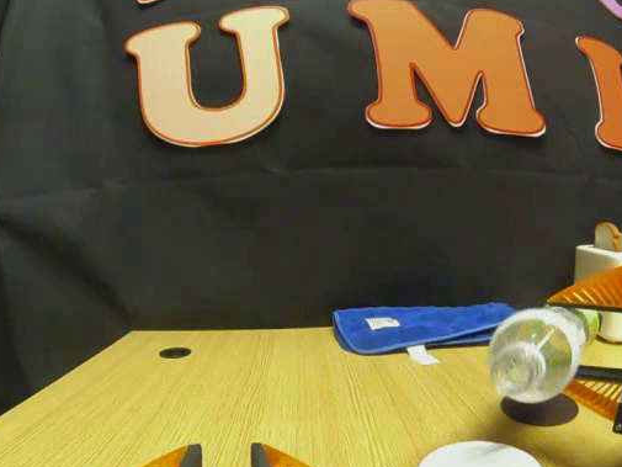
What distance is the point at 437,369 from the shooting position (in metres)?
0.54

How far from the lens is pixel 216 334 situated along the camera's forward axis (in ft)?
2.43

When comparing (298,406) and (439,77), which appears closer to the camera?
(298,406)

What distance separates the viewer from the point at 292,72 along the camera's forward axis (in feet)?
2.25

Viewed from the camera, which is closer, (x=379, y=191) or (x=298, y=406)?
(x=298, y=406)

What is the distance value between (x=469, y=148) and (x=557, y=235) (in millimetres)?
268

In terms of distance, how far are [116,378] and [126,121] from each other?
0.54 meters

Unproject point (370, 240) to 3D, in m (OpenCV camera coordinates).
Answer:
(0.111, 0.014, 0.734)

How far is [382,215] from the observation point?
0.73 metres

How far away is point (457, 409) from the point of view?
1.313ft

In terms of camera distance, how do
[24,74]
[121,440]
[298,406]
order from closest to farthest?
[121,440] < [298,406] < [24,74]

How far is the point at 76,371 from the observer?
1.612ft

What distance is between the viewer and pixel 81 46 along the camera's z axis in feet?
2.12

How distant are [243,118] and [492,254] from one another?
21.83 inches

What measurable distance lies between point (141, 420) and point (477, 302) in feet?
2.16

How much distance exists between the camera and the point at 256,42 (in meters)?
0.68

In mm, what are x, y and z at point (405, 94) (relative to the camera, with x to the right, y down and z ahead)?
(188, -295, 687)

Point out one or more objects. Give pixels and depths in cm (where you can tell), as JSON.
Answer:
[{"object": "dark coaster", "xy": [540, 408], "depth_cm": 35.6}, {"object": "folded blue cloth", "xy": [416, 325], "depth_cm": 67.5}, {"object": "water bottle", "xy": [540, 356]}, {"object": "table", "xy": [222, 401], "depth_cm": 43.8}]
